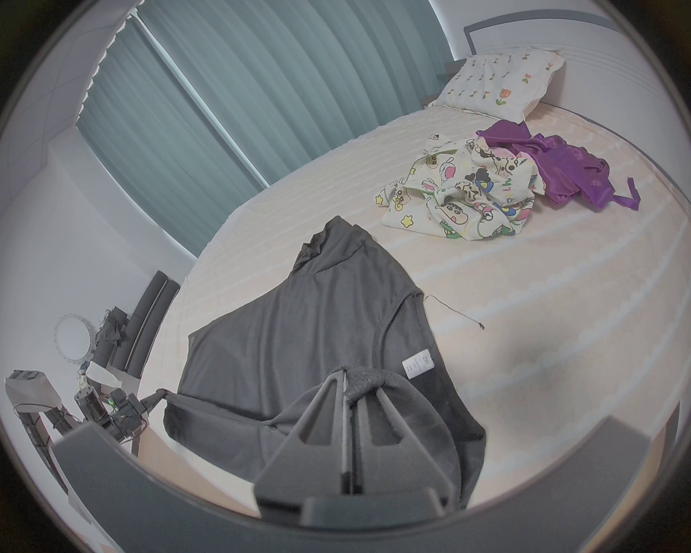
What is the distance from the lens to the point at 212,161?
1.26 meters

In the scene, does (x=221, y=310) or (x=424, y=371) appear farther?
(x=221, y=310)

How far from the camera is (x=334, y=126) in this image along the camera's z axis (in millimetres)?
1162

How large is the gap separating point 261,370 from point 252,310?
149 millimetres

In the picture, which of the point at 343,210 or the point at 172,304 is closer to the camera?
the point at 343,210

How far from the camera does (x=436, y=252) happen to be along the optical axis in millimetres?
255

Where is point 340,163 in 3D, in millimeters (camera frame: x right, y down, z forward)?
(-20, -494, 739)

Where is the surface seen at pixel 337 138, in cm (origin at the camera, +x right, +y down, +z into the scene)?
(-5.5, -106.3, 122.8)

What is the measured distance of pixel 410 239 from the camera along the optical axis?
293 mm

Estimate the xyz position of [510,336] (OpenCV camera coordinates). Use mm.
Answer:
(174, 62, 151)

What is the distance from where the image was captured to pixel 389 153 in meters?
0.57

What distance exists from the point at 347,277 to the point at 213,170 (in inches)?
72.80

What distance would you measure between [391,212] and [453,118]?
27.71 inches

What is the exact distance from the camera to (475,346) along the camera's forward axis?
0.17 m

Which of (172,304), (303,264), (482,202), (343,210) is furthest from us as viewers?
(172,304)

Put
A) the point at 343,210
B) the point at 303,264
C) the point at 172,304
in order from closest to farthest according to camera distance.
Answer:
1. the point at 303,264
2. the point at 343,210
3. the point at 172,304

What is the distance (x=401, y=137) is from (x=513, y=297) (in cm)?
74.5

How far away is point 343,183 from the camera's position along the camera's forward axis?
1.859 feet

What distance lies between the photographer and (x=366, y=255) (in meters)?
0.30

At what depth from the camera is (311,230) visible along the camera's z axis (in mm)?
464

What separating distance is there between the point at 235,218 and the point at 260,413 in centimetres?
126.0

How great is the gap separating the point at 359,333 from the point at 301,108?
1559mm

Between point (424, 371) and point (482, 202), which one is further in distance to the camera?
point (482, 202)
